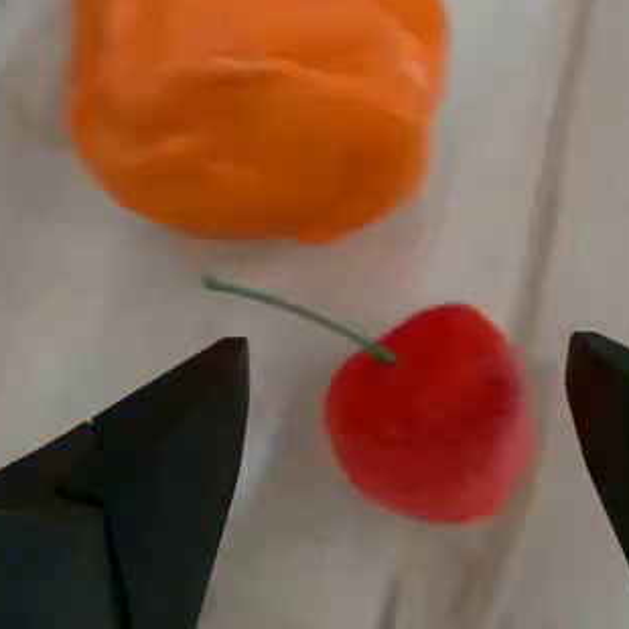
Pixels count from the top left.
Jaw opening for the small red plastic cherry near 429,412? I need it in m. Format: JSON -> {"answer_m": 0.035}
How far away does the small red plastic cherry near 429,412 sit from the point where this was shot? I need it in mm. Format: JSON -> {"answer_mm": 112}
